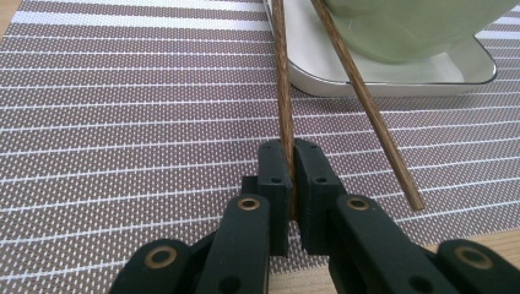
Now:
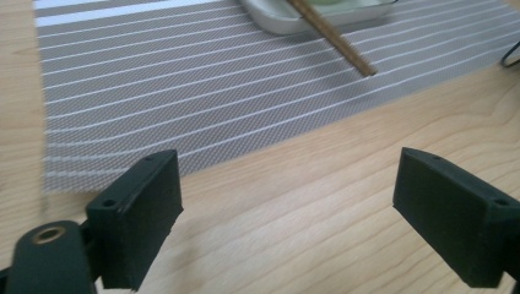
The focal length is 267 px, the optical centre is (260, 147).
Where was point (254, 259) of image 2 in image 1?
out of view
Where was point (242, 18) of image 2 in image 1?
[269, 60]
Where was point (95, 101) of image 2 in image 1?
[29, 143]
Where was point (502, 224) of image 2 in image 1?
on the gripper
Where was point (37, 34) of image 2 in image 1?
[7, 32]
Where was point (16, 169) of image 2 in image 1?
out of view
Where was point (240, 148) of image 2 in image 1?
hidden
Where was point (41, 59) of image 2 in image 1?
out of view
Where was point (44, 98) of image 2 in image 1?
out of view
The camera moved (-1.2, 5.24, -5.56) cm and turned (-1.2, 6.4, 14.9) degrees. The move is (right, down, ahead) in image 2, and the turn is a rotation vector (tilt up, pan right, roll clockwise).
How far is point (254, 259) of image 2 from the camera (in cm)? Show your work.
Match in image 1: out of view, so can't triangulate
Depth by eye: about 12.5 cm
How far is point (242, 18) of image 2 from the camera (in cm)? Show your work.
Match in image 1: (269, 60)
Lens distortion: small
Corrected for the turn = (269, 60) rotated by (1.2, -6.4, -14.9) degrees = (216, 58)
Disparity in y = 58 - 18 = 40 px
Pixels from centre = 58 - 147 = -89 px
Depth = (focal length * move down - pixels from centre * move ahead) / disparity = (267 * 5.24 - (-89) * (-5.56)) / 40 = (1399.08 - 494.84) / 40 = 904.24 / 40 = 22.6 cm
